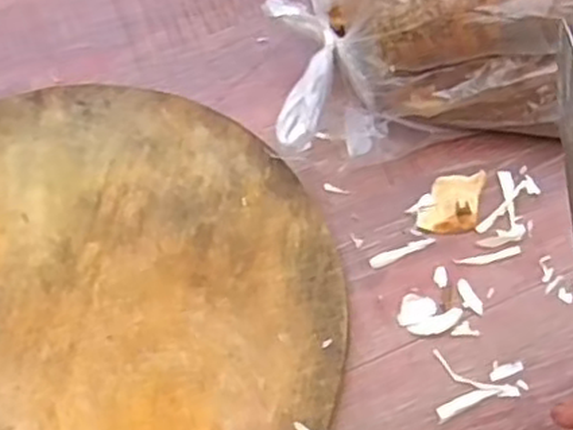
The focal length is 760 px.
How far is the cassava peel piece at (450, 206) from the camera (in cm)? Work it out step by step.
Opposite edges: (416, 217), (479, 217)
Real span ~ 3.0 cm
Apparent span = 479 - 416 = 63 px
Distance = focal length * real span / apparent span = 760 * 3.0 / 63 = 36.2 cm
